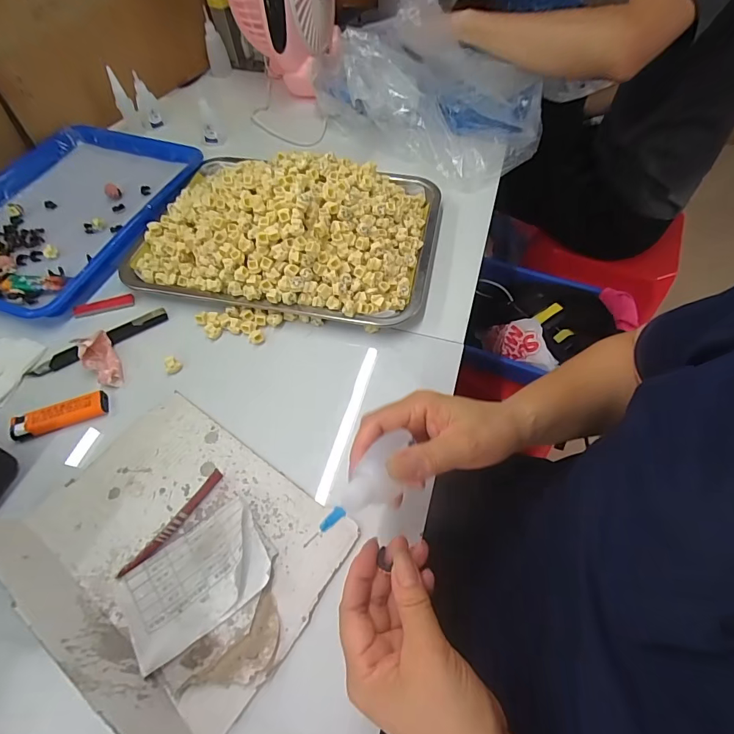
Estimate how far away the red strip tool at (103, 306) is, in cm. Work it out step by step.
Edge pixels: (72, 312), (134, 299)
Physical span across the view ~ 7.3 cm
Span in pixels = sqrt((134 - 72)**2 + (312 - 299)**2) = 63 px
Focal length ~ 410 px
Depth = focal length * physical span / span in pixels = 410 * 7.3 / 63 = 47.5 cm
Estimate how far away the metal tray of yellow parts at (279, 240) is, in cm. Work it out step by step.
Edge pixels: (146, 230), (430, 275)
Physical span across the view ~ 34.1 cm
Span in pixels = sqrt((430 - 146)**2 + (275 - 230)**2) = 288 px
Depth = focal length * physical span / span in pixels = 410 * 34.1 / 288 = 48.5 cm
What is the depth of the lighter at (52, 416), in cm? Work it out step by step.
Edge pixels: (9, 432), (108, 401)
Physical span across the view ~ 9.9 cm
Span in pixels = sqrt((108 - 9)**2 + (432 - 401)**2) = 104 px
Depth = focal length * physical span / span in pixels = 410 * 9.9 / 104 = 39.0 cm
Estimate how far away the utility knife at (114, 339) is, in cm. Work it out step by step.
Edge pixels: (28, 375), (167, 313)
Physical span across the view ~ 16.2 cm
Span in pixels = sqrt((167 - 28)**2 + (375 - 313)**2) = 152 px
Depth = focal length * physical span / span in pixels = 410 * 16.2 / 152 = 43.7 cm
